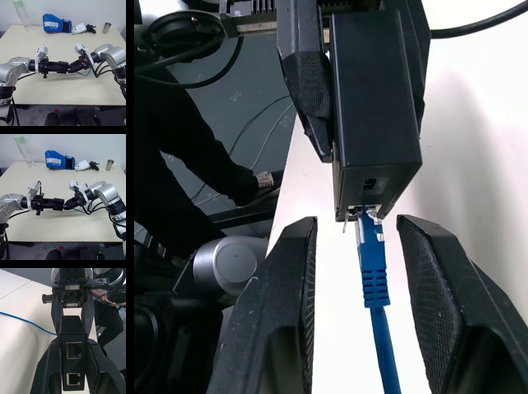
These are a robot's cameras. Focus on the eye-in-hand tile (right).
farther from lens, the spot at pixel (448, 143) or the spot at pixel (306, 279): spot at pixel (448, 143)
range to the spot at pixel (470, 359) (mm): 61
the spot at pixel (150, 348) z-depth (mm): 329
camera proximity the spot at pixel (453, 311) vs the spot at pixel (149, 137): spot at pixel (453, 311)
lens-to-spot at pixel (377, 309) distance (mm): 100
line length the spot at pixel (306, 279) to the spot at pixel (453, 311) (mm): 29
point-to-point distance the spot at pixel (470, 359)–the spot at pixel (448, 143) (mm): 233
